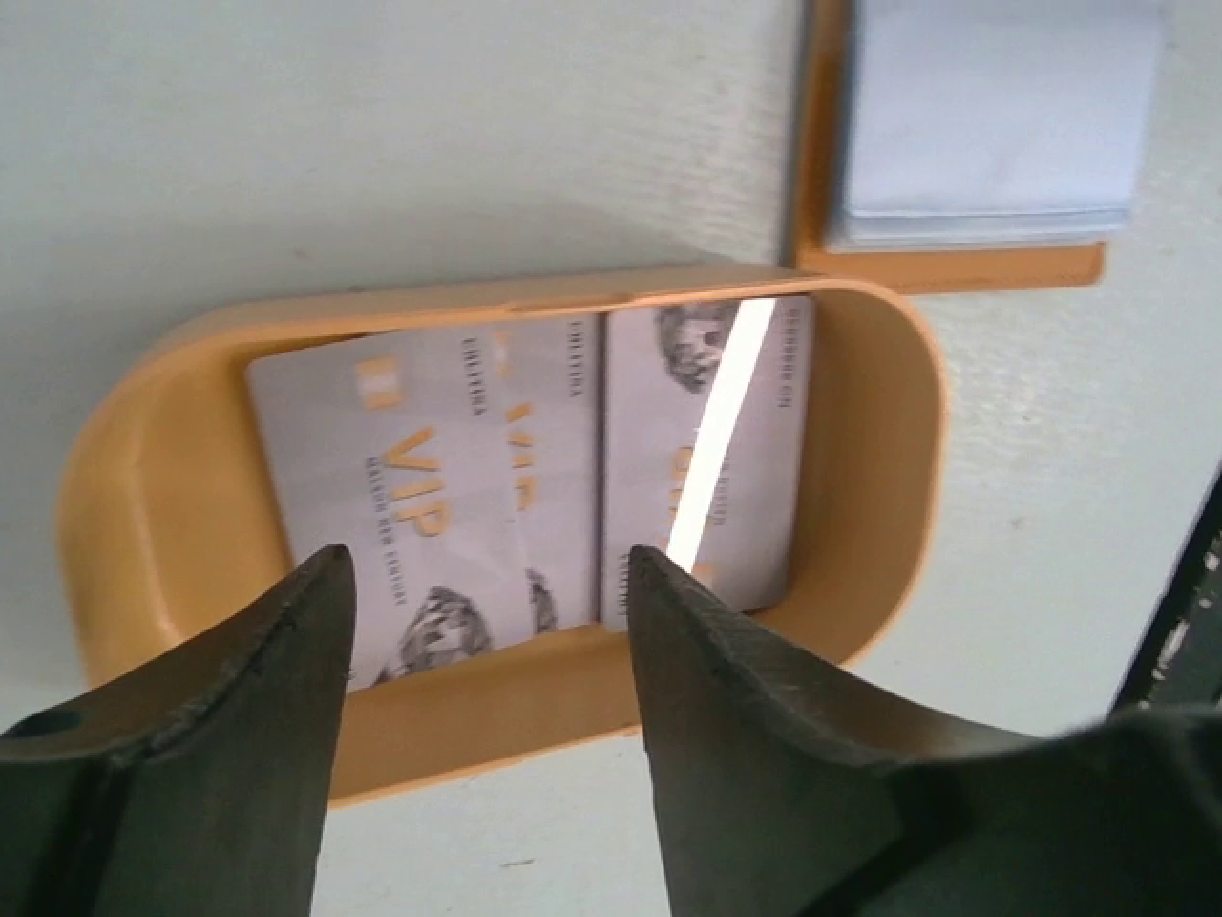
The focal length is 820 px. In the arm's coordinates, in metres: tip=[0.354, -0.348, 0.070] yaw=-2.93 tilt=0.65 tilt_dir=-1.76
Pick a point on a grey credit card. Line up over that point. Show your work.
Grey credit card: pixel (377, 405)
Spot straight below the gripper: (435, 484)
Gap right in the image ≈ -0.013 m
Gap up in the image ≈ 0.020 m
Image right, in the arm's axes = (cos(yaw), sin(yaw)) = (cos(-2.93), sin(-2.93)) = (-0.978, -0.210)
Image up, in the arm's axes = (-sin(yaw), cos(yaw)) = (0.210, -0.978)
Move = gap right × image right + gap up × image up = -0.013 × (-0.978, -0.210) + 0.020 × (0.210, -0.978) = (0.017, -0.017) m
Target = tip + move = (0.354, -0.348) + (0.017, -0.017) = (0.371, -0.365) m
Length of the move = √(0.017² + (-0.017)²) = 0.024 m
Lined up to begin with (within 0.02 m)? 0.024 ≥ 0.02, so no
